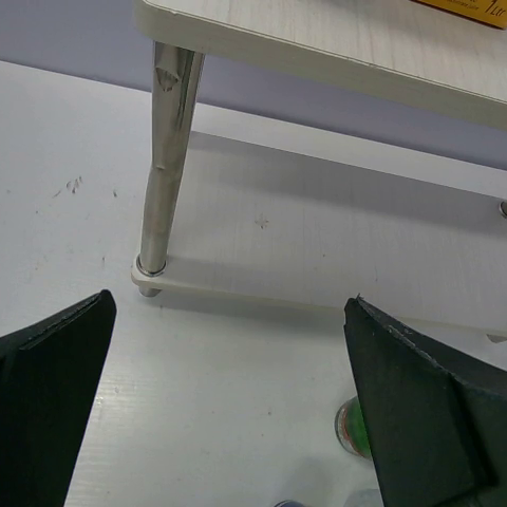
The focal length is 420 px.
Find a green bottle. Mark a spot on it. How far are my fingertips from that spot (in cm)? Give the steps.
Where the fingertips would meet: at (228, 305), depth ≈ 14.9 cm
Green bottle: at (350, 427), depth ≈ 41.4 cm
Forward = object depth - fingertip depth = 41.4 - 14.9 = 26.5 cm
Right of the fingertips ≈ 11.2 cm
Down from the fingertips ≈ 15.4 cm
Distance = √(forward² + right² + down²) = √(26.5² + 11.2² + 15.4²) = 32.6 cm
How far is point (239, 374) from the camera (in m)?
0.452
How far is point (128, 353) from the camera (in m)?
0.434
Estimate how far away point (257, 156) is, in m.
0.501
